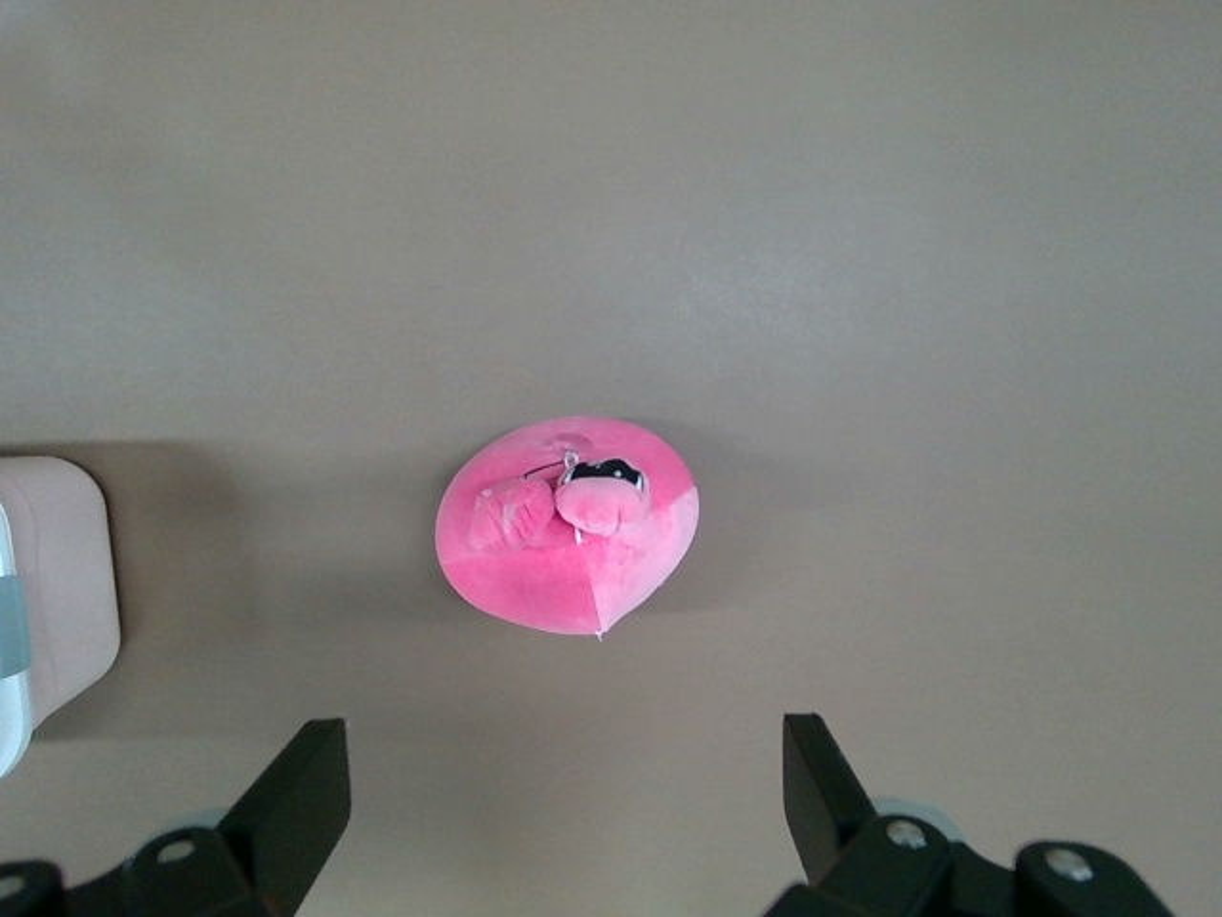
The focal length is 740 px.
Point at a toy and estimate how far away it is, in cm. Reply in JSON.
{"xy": [569, 522], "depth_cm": 45.2}
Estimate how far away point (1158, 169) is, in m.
0.565
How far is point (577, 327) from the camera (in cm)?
59.0
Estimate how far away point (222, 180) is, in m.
0.580
